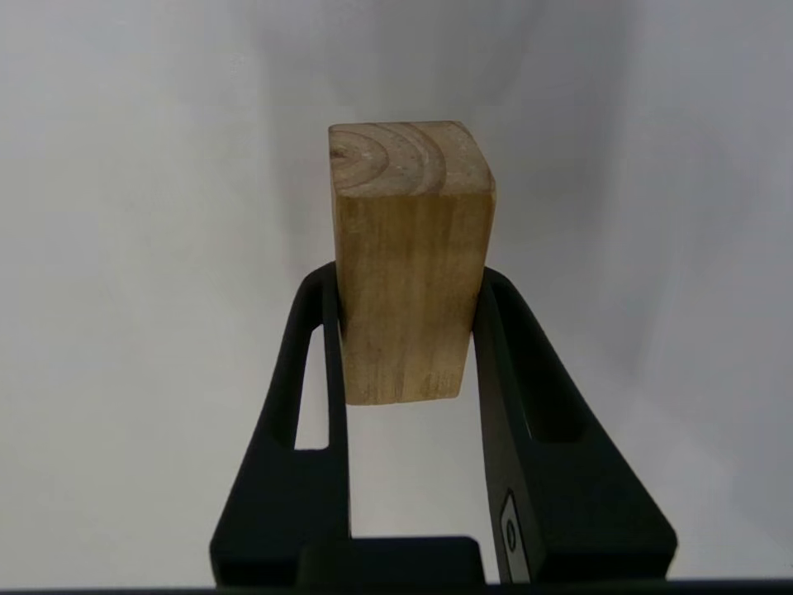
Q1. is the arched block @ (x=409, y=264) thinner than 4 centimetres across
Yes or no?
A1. yes

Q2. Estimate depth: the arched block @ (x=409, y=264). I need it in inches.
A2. 4 inches

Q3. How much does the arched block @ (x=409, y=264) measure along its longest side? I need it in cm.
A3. 6 centimetres

